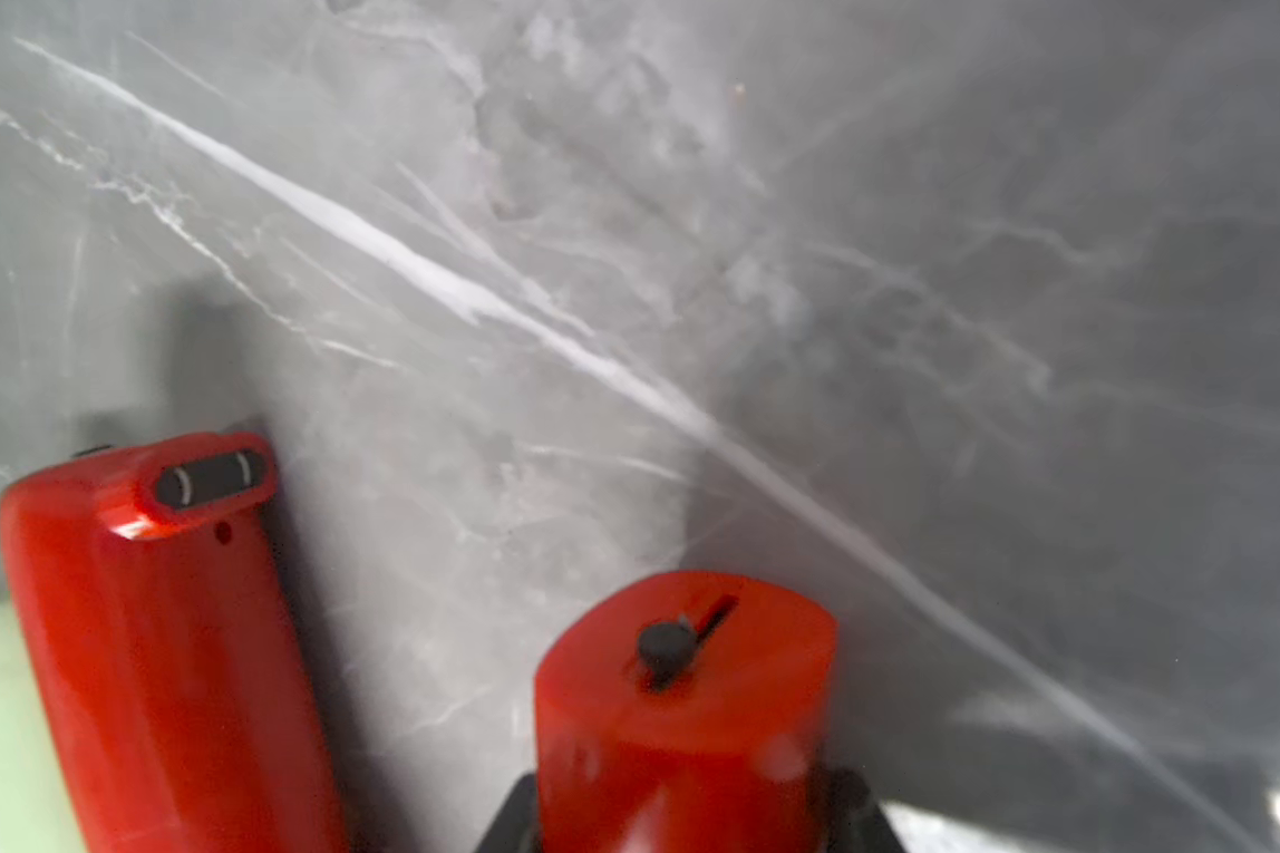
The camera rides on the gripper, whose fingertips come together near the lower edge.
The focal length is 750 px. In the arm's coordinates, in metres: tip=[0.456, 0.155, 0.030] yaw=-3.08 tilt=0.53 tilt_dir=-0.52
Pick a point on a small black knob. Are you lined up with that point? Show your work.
Small black knob: pixel (665, 643)
Where the gripper would land: (674, 814)
Gap right in the picture ≈ 0.005 m
Gap up in the picture ≈ 0.028 m
Picture right, in the arm's axes = (cos(yaw), sin(yaw)) = (cos(-3.08), sin(-3.08)) = (-0.998, -0.062)
Picture up, in the arm's axes = (-sin(yaw), cos(yaw)) = (0.062, -0.998)
Move = gap right × picture right + gap up × picture up = 0.005 × (-0.998, -0.062) + 0.028 × (0.062, -0.998) = (-0.003, -0.028) m
Goal = tip + move = (0.456, 0.155) + (-0.003, -0.028) = (0.453, 0.127) m
Length of the move = √((-0.003)² + (-0.028)²) = 0.028 m
Lined up (within 0.02 m)? 0.028 ≥ 0.02, so no
